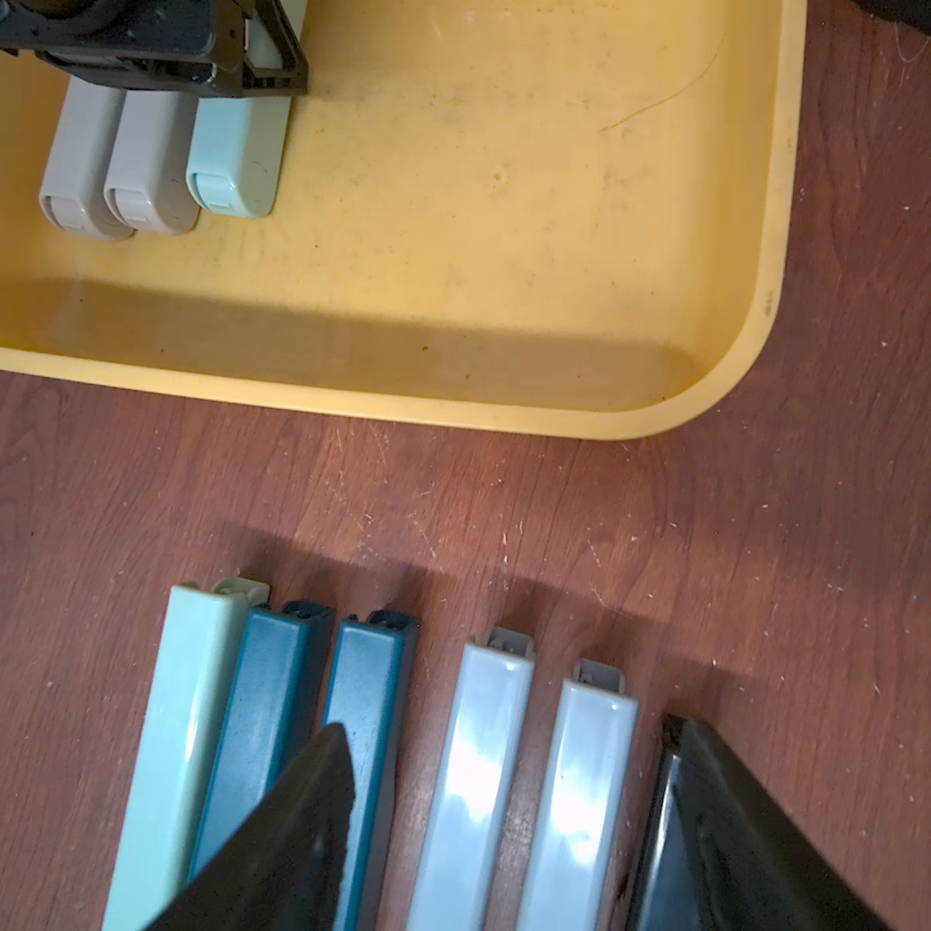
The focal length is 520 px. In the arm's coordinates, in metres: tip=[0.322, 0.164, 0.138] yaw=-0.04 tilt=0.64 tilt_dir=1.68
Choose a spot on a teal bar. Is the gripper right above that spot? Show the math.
Teal bar: at (200, 628)
Spot straight below the gripper: (559, 642)
Error right in the image ≈ -0.139 m
Error up in the image ≈ 0.005 m
Image right, in the arm's axes = (cos(yaw), sin(yaw)) = (cos(-0.04), sin(-0.04)) = (0.999, -0.040)
Image up, in the arm's axes = (-sin(yaw), cos(yaw)) = (0.040, 0.999)
Move = error right · image right + error up · image up = -0.139 · (0.999, -0.040) + 0.005 · (0.040, 0.999) = (-0.139, 0.011) m
Target = tip + move = (0.322, 0.164) + (-0.139, 0.011) = (0.183, 0.175) m
Distance to move = √((-0.139)² + 0.011²) = 0.139 m
Lined up (within 0.02 m)? 0.139 ≥ 0.02, so no
